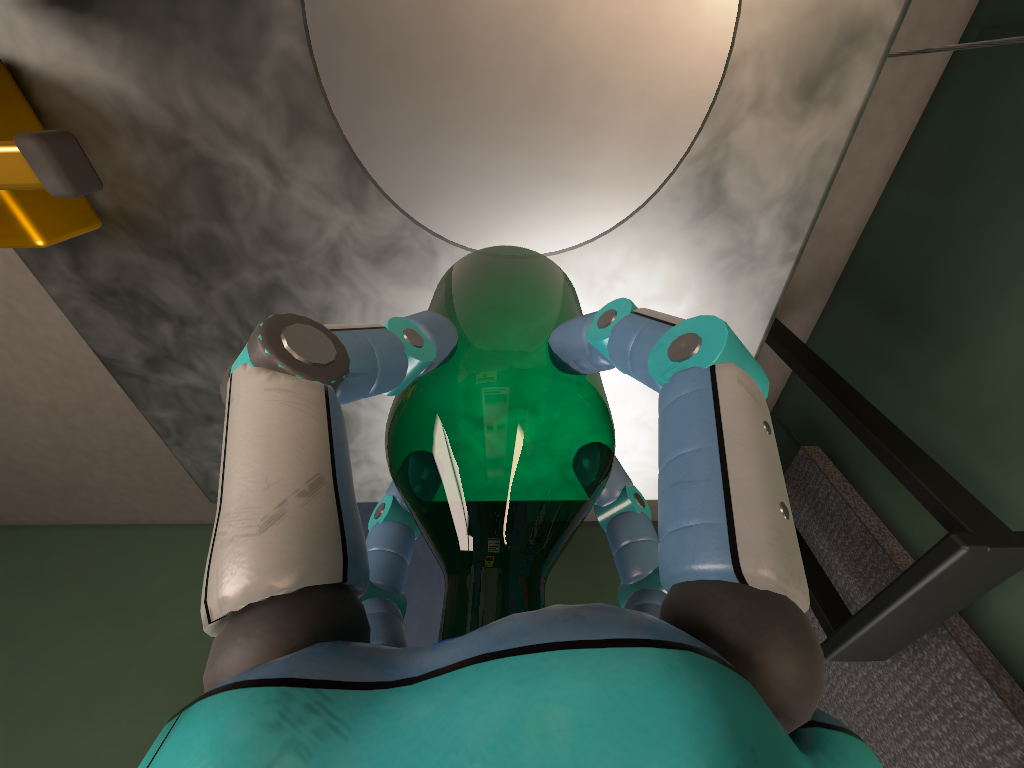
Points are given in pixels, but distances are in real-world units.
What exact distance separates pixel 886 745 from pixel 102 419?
9.852ft

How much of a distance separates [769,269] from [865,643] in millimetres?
1099

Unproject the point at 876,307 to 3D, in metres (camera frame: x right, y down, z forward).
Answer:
(1.098, -0.230, 1.195)

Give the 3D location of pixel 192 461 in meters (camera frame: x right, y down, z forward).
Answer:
(-0.501, 0.121, 0.622)

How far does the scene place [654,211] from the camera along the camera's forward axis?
1.296 ft

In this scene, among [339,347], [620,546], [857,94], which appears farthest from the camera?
[857,94]

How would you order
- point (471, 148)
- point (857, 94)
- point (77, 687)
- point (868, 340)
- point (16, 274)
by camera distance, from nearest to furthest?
point (471, 148) < point (857, 94) < point (868, 340) < point (16, 274) < point (77, 687)

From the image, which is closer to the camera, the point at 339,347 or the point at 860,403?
the point at 339,347

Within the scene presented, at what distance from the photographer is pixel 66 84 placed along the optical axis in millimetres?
335

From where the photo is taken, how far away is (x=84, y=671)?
1.66 metres

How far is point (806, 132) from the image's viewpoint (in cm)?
35.4

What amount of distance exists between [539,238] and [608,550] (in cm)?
201.4

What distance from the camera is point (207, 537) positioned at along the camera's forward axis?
2.14 m

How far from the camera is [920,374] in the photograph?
3.499 ft

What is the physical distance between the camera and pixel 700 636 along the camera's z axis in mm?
41

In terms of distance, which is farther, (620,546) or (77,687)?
(77,687)

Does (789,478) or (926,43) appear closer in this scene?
(926,43)

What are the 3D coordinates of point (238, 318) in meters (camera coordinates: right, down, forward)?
(-0.323, -0.077, 0.469)

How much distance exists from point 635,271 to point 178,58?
0.45 metres

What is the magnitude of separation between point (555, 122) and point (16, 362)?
233.8cm

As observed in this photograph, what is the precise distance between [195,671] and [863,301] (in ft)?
9.35

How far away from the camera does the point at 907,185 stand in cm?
109.6

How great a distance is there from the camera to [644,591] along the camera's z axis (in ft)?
0.34
